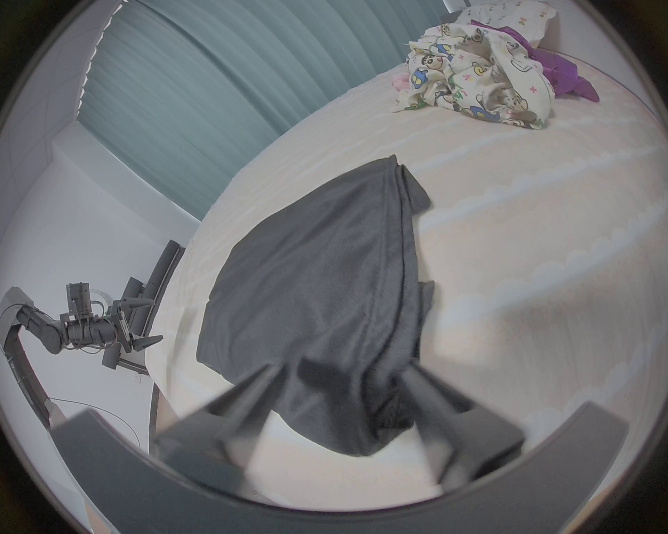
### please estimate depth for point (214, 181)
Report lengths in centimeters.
Approx. 167.0 centimeters.

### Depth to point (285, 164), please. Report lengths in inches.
Approx. 18.5 inches.

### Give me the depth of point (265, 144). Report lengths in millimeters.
Approx. 1365 millimeters.

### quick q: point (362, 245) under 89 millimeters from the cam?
No.

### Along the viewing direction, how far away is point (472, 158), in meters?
Approx. 0.134 meters.

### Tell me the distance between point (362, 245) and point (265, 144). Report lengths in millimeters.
Approx. 1740 millimeters.

